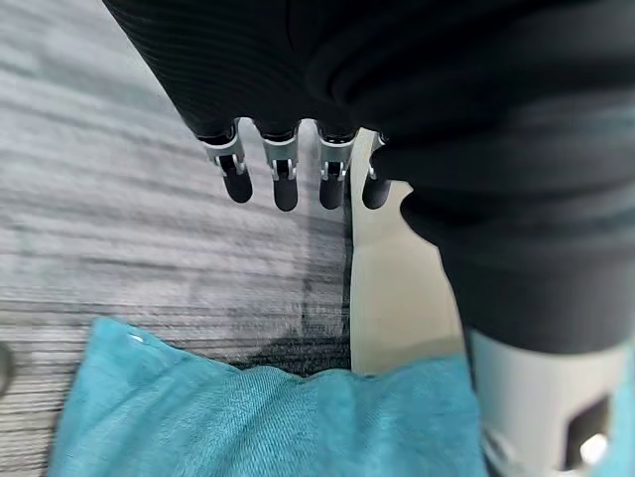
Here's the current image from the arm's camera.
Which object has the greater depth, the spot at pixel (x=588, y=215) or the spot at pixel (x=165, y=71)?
spot at pixel (x=165, y=71)
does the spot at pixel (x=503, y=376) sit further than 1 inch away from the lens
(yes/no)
yes
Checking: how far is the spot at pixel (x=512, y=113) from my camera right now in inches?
1.7
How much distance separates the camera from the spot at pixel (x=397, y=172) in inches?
2.6
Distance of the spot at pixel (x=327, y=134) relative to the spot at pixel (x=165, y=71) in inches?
3.1
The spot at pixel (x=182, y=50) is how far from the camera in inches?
2.8
